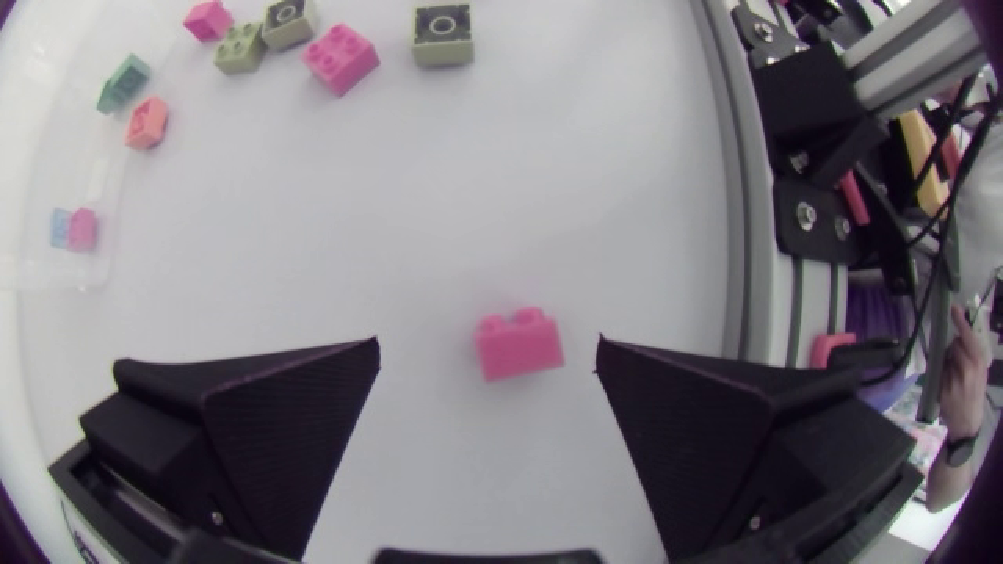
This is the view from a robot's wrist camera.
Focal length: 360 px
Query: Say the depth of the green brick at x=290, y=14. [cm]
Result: Roughly 15.9 centimeters from the viewpoint.
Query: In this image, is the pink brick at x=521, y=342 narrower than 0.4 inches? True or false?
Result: false
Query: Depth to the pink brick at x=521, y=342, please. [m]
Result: Approximately 0.130 meters.
